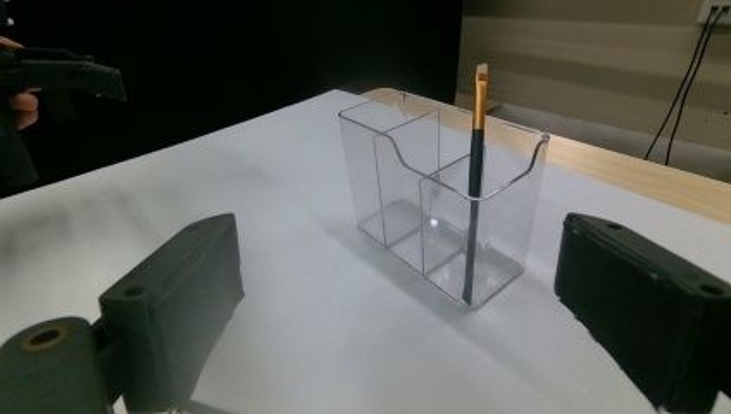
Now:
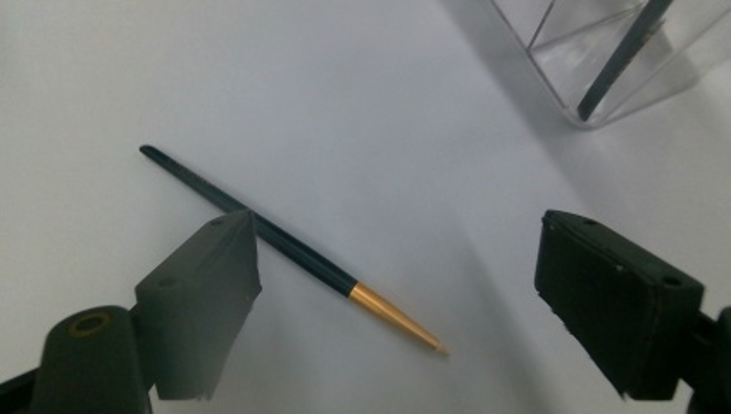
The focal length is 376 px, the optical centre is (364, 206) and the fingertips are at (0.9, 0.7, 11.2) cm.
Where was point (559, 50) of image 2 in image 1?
[441, 271]
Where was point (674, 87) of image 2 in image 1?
[512, 274]
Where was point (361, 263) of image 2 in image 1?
out of view
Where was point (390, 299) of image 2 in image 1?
out of view
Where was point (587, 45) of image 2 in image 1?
[450, 263]
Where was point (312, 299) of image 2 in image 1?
out of view
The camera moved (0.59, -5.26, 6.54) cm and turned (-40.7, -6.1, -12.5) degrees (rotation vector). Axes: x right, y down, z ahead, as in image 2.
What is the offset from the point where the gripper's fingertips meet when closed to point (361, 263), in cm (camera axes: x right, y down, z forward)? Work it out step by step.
Match in image 1: out of view, so can't triangulate
Depth: about 14.3 cm
Right of the camera = (x - centre x) * depth / focal length = (361 - 364) * 14.3 / 376 = -0.1 cm
Down from the camera = (y - centre y) * depth / focal length = (263 - 206) * 14.3 / 376 = 2.2 cm
Offset = (right, down, depth) - fingertips = (-0.1, 2.2, 14.3) - (0.9, 0.7, 11.2) = (-1.0, 1.5, 3.1) cm
Would the fingertips close on that exact spot? no
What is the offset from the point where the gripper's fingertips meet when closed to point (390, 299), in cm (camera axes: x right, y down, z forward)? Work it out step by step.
Match in image 1: out of view, so can't triangulate
Depth: about 13.8 cm
Right of the camera = (x - centre x) * depth / focal length = (390 - 364) * 13.8 / 376 = 1.0 cm
Down from the camera = (y - centre y) * depth / focal length = (299 - 206) * 13.8 / 376 = 3.4 cm
Offset = (right, down, depth) - fingertips = (1.0, 3.4, 13.8) - (0.9, 0.7, 11.2) = (0.1, 2.7, 2.6) cm
Would the fingertips close on that exact spot? no
